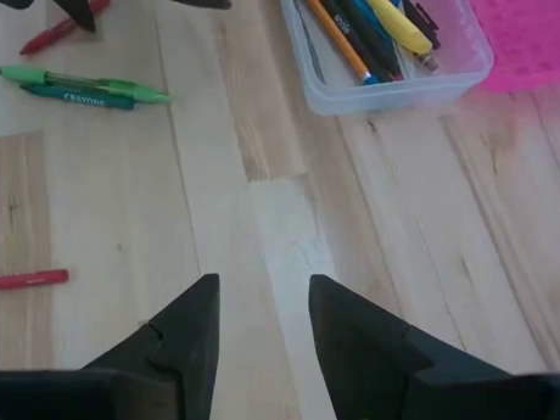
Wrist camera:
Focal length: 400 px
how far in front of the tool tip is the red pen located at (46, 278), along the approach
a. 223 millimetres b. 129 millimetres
b
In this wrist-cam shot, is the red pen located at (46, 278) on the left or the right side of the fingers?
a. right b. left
b
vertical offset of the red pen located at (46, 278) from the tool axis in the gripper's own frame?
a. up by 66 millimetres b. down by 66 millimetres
b
